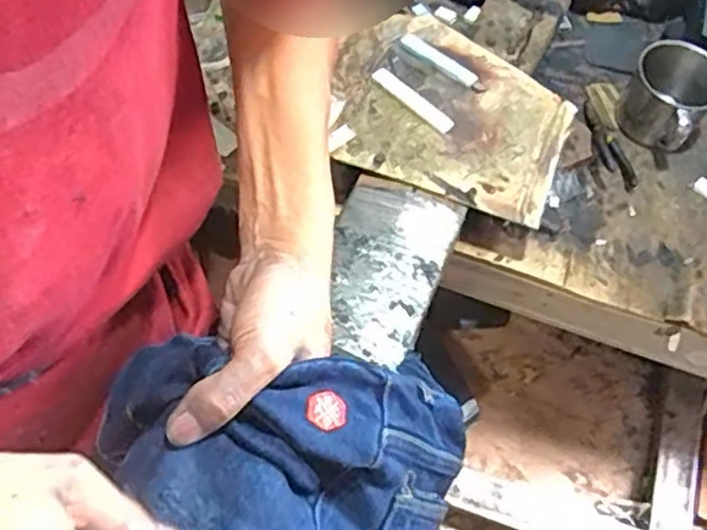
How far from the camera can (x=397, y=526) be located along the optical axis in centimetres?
43.7

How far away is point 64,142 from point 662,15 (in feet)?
2.346

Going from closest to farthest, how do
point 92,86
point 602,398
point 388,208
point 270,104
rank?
point 92,86 < point 270,104 < point 388,208 < point 602,398

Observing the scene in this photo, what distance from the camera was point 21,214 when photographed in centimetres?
28.4

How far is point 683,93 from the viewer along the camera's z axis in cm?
74.5

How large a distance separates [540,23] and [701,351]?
14.06 inches

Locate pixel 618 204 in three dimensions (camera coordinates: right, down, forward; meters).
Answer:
(0.249, -0.058, 0.690)

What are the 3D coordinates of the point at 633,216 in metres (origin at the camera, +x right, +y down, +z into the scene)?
(0.261, -0.046, 0.686)

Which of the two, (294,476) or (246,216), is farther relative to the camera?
(246,216)

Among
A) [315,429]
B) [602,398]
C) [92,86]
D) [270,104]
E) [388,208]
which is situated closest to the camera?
[92,86]

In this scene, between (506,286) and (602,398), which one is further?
(602,398)

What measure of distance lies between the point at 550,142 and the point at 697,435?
0.972m

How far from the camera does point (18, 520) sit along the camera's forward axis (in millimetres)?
278

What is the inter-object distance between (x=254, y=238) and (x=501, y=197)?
0.274m

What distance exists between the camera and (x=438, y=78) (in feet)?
2.232

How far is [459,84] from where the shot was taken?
2.214 feet

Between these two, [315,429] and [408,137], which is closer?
[315,429]

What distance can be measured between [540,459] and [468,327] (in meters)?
0.284

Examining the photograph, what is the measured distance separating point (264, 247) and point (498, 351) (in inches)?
44.57

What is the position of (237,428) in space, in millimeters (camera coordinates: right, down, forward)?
(-58, 81, 378)

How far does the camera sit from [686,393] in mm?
1401

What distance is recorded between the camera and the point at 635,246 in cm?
66.8

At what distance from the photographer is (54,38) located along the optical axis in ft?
0.825
